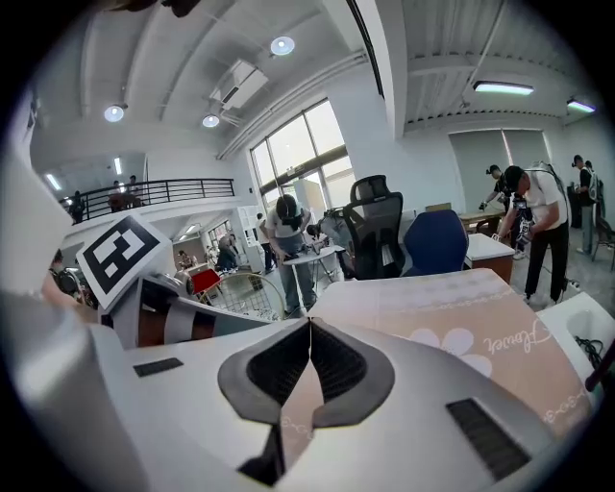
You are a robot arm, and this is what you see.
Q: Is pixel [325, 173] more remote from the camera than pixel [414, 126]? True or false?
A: True
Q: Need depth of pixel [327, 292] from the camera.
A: Around 0.56 m
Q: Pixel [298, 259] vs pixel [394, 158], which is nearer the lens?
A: Pixel [298, 259]
